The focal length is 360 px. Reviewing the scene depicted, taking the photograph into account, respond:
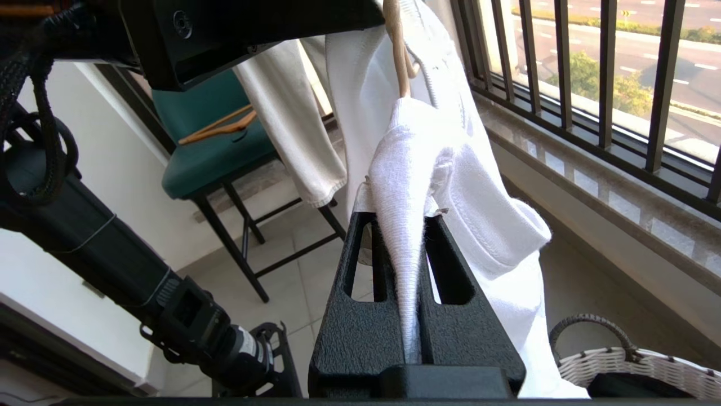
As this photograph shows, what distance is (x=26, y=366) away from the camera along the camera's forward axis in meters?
1.00

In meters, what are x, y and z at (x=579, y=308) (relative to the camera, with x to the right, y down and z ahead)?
(0.555, 0.267, 0.924)

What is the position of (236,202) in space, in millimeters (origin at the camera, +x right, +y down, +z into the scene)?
(-490, -3, 1420)

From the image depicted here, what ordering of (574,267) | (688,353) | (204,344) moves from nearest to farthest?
1. (204,344)
2. (688,353)
3. (574,267)

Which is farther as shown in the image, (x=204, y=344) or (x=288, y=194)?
(x=288, y=194)

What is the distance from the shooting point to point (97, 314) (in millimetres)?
1185

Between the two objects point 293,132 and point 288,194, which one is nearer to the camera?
point 293,132

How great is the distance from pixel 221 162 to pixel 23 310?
661mm

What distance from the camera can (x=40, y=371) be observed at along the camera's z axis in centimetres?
102.7

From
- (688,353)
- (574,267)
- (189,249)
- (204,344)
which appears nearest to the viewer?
(204,344)

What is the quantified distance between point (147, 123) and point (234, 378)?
110.2cm

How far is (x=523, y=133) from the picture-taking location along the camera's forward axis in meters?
1.11

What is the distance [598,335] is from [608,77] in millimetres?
598

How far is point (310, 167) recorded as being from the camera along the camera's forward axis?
89.2 cm

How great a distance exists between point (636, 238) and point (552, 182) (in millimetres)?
265

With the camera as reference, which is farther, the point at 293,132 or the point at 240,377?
the point at 293,132

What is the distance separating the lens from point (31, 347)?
1000 millimetres

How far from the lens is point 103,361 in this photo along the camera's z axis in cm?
112.7

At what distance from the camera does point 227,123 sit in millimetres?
1146

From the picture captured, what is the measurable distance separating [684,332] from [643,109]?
0.49 meters

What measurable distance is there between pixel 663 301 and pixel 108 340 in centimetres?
155.5

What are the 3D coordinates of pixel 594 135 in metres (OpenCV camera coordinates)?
(0.577, -0.170, 0.900)

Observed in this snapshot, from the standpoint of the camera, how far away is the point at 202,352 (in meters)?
0.50
